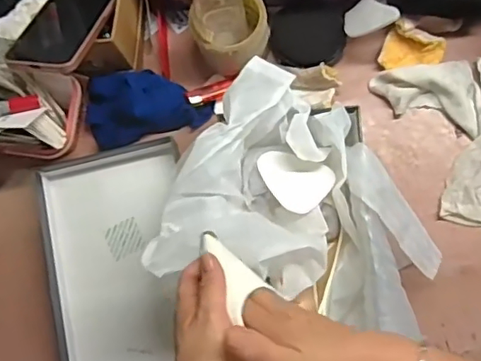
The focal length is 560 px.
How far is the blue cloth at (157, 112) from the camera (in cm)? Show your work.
Opposite edges: (93, 138), (211, 108)
True size: about 14.6 cm
Apparent size = sqrt((211 - 93)^2 + (138 - 108)^2) = 122 px
Distance = focal length * true size / apparent size = 560 * 14.6 / 122 = 67.0 cm
